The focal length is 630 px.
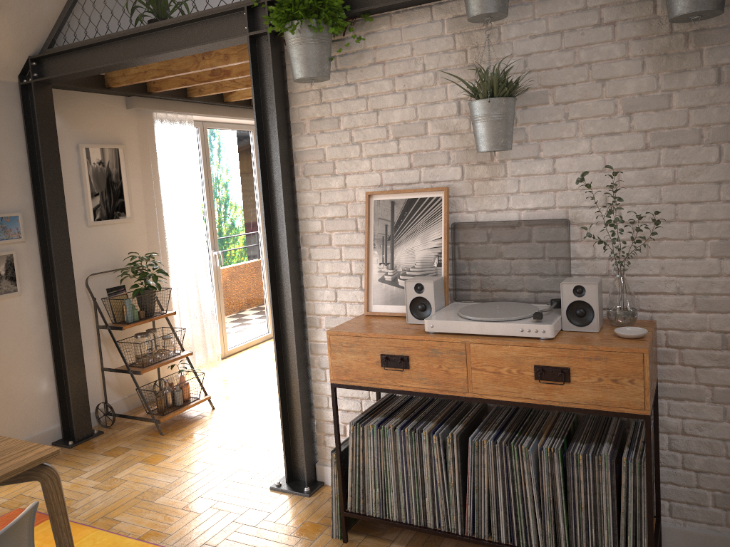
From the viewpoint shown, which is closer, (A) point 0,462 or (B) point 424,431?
(A) point 0,462

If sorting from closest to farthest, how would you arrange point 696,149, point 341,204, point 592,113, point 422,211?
point 696,149 → point 592,113 → point 422,211 → point 341,204

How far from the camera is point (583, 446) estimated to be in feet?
7.67

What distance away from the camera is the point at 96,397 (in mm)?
4516

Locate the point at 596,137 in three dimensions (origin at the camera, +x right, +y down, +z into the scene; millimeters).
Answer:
(929, -440, 2536)

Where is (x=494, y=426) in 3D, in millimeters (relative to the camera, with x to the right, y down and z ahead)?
(528, 734, 2578)

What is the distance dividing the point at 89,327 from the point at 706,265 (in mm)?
3887

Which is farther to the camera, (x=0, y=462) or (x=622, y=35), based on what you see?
(x=622, y=35)

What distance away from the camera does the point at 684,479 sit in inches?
100.0

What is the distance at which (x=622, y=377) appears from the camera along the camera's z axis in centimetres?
216

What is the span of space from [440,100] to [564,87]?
537mm

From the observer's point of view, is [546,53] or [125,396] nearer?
[546,53]

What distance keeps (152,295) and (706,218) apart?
3.54 m

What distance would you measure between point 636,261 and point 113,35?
2984mm

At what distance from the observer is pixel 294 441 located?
3388mm

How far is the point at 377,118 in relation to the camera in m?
2.97

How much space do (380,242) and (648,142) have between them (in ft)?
3.97

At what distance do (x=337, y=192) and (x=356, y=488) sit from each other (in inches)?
54.3

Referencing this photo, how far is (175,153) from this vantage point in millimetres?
5182

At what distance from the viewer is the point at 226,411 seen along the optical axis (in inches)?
181

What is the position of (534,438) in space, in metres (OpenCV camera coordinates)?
(0.66, 0.75, 2.45)

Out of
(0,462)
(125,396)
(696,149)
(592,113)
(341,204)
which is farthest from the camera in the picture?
(125,396)

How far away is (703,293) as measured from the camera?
7.96 ft
